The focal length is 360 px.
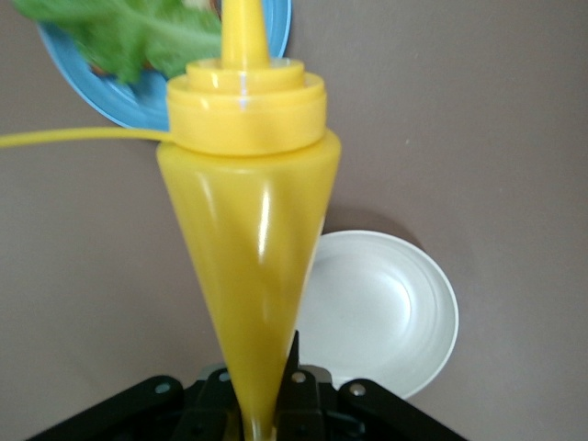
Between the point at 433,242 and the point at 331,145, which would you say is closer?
the point at 331,145

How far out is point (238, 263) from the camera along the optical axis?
0.10 m

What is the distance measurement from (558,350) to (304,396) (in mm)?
405

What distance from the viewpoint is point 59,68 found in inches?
11.54

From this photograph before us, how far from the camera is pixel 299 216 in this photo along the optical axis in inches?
3.75

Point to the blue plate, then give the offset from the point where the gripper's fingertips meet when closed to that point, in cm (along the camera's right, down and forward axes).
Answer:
[101,101], offset (-14.6, -15.7, 12.0)

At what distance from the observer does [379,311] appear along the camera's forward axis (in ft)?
1.18

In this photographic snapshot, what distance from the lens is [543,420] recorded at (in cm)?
41.5

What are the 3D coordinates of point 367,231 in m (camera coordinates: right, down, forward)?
(0.063, 0.009, 0.318)

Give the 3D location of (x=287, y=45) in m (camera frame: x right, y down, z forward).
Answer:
(-0.007, -0.144, 0.288)

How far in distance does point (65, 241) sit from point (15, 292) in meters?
0.09

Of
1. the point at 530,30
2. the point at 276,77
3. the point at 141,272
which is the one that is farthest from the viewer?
the point at 141,272

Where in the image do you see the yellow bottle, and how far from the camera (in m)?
(248, 257), 0.096 m

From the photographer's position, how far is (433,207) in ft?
1.09

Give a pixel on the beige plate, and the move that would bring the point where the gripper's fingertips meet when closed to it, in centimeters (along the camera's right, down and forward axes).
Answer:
[386,312], offset (10.2, 3.2, 19.6)

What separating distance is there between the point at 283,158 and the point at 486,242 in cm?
31.8

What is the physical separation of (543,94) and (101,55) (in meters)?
0.36

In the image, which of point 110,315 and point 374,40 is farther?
point 110,315

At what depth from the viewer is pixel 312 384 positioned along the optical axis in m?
0.11

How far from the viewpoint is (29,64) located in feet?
0.96
